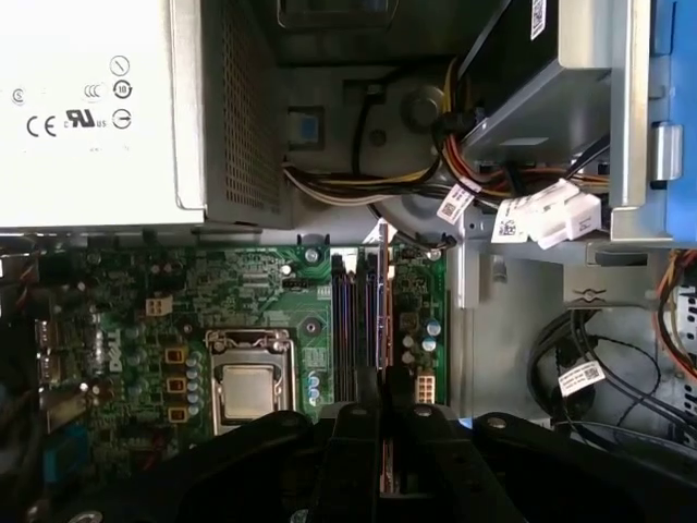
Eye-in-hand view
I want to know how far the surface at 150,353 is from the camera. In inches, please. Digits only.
10.3
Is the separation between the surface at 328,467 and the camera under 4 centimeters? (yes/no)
No
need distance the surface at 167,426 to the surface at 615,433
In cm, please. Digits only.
27.8
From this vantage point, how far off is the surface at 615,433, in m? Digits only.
0.263
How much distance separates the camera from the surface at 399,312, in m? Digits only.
0.257
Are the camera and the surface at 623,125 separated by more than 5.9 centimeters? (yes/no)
Yes
